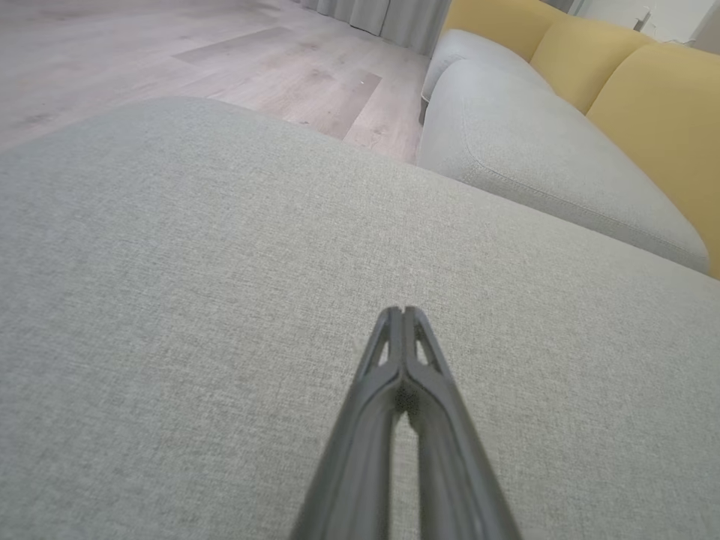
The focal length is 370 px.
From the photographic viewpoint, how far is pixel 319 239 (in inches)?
10.02

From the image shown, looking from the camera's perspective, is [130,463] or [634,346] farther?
[634,346]

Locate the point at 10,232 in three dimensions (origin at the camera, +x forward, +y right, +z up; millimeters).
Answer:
(208, -186, 20)

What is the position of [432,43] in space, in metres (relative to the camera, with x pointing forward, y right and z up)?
(3.299, 0.652, 2.042)

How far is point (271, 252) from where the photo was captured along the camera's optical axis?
0.770 feet

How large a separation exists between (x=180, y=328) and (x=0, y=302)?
79mm

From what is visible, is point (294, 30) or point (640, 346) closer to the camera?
point (640, 346)

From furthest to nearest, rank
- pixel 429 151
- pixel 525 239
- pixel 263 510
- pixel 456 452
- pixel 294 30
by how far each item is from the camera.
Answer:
pixel 294 30 > pixel 429 151 > pixel 525 239 > pixel 263 510 > pixel 456 452

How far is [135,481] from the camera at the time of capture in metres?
0.136

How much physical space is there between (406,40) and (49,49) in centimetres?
286.3

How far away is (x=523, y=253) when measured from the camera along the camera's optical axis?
0.312 meters

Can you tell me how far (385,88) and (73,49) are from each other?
137.6 cm

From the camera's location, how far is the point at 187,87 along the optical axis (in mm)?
1327

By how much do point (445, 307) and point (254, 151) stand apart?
21.9 cm

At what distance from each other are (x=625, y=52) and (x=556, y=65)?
581mm

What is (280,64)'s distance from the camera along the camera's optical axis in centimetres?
182.9

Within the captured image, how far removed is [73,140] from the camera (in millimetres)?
295

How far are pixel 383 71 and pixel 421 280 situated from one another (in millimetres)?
2467

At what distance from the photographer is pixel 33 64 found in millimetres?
1159

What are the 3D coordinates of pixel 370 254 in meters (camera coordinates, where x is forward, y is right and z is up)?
(0.256, 0.008, 0.011)

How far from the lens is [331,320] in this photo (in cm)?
20.4

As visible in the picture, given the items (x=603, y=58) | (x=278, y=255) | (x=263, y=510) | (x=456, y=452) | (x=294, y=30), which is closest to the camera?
(x=456, y=452)

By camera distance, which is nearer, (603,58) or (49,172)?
(49,172)
